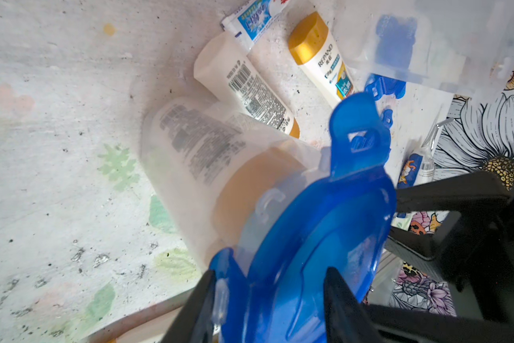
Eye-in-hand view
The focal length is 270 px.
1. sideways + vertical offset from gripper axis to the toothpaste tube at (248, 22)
left by 1.8 cm, up by 6.9 cm
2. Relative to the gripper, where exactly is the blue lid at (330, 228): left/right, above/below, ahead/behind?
right by 1.9 cm, up by 2.2 cm, forward by 0.3 cm
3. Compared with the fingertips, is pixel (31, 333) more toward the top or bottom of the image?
bottom
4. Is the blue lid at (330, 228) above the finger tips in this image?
yes
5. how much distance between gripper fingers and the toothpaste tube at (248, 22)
~16.1 cm
